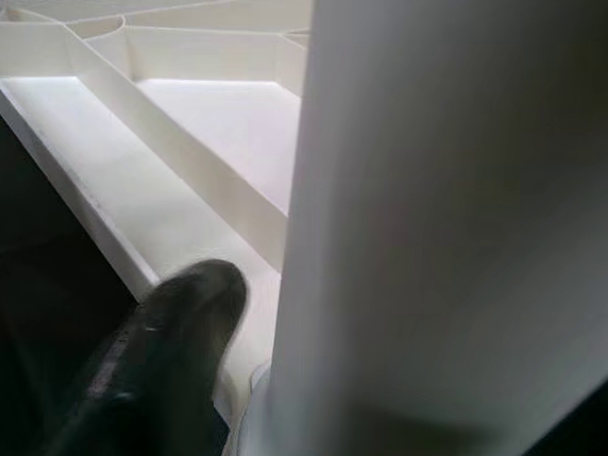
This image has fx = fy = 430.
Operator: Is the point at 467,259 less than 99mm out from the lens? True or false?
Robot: True
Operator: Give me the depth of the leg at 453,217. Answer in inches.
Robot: ~1.9in
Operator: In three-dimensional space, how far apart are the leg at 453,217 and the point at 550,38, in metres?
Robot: ~0.020m
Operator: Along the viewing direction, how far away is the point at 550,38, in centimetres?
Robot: ~3.7cm
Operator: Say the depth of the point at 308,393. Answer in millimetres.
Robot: ~70mm
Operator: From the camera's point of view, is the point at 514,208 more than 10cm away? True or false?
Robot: False
